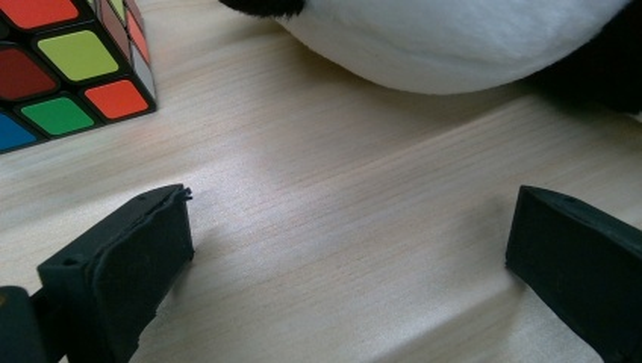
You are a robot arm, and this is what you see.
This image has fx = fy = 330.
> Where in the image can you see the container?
I don't see any container in this image.
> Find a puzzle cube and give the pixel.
(68, 68)
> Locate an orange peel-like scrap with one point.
This photo doesn't show any orange peel-like scrap.
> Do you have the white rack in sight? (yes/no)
no
